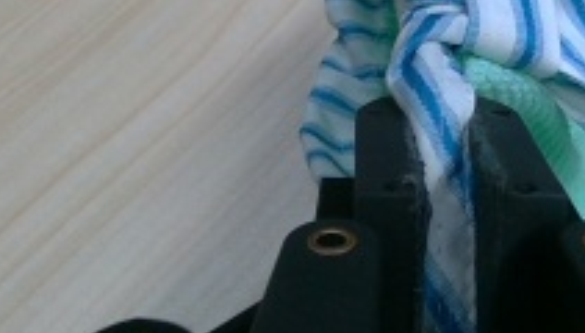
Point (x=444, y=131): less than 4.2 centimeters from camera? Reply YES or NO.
NO.
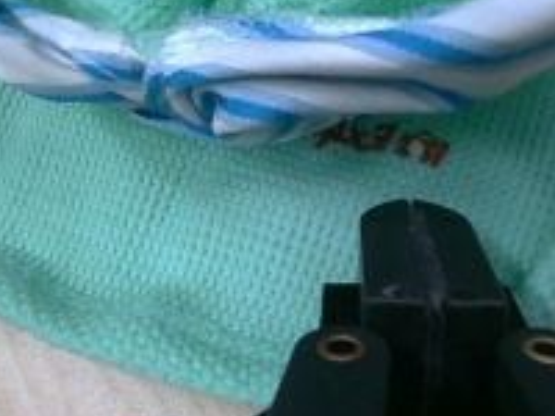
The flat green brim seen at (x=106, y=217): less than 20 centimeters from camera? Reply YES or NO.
YES.
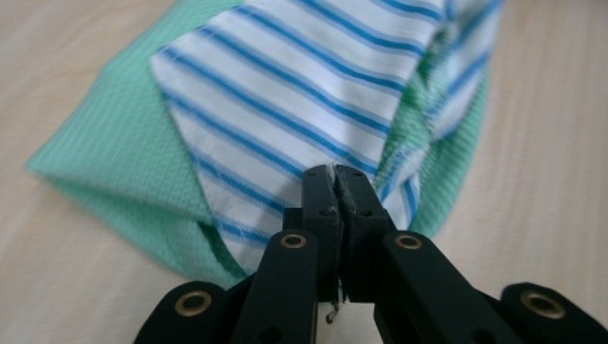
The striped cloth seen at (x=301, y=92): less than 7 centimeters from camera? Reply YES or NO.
NO.
